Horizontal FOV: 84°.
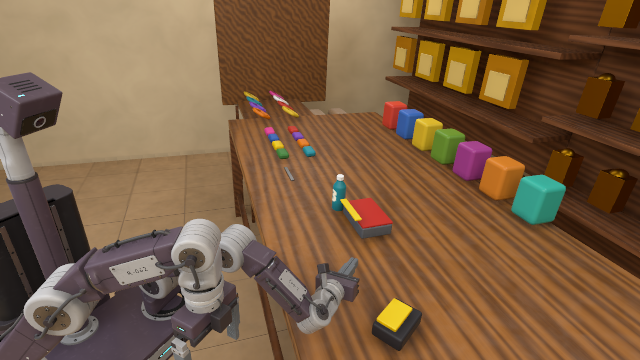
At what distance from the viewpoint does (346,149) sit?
2193mm

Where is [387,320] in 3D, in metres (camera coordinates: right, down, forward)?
(0.180, 0.375, 0.950)

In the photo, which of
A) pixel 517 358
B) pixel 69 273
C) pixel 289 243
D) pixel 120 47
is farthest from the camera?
pixel 120 47

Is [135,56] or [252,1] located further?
[135,56]

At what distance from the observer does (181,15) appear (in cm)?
336.0

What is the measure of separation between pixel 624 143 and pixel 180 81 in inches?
139.76

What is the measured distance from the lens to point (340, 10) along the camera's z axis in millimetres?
3787

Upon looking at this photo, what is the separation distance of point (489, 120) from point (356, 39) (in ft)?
6.602

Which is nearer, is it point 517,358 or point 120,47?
point 517,358

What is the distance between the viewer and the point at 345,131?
2.496 m

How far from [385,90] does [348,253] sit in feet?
11.293

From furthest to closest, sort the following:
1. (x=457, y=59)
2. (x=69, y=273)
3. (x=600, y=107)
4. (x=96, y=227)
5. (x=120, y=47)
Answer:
(x=120, y=47), (x=457, y=59), (x=96, y=227), (x=600, y=107), (x=69, y=273)

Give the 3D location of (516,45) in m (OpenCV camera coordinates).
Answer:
(1.264, -0.865, 2.289)

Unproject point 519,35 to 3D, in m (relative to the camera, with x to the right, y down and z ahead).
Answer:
(1.454, -1.053, 2.592)

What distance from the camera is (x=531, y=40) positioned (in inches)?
98.58

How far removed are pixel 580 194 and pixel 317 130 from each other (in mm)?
1719

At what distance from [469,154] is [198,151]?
3.050 metres

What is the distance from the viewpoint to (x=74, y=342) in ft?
2.948

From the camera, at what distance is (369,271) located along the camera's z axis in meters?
1.205

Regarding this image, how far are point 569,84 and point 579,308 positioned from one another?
5.742 ft

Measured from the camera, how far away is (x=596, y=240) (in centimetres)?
222.1

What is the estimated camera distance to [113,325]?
0.957m

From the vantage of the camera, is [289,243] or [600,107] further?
[600,107]
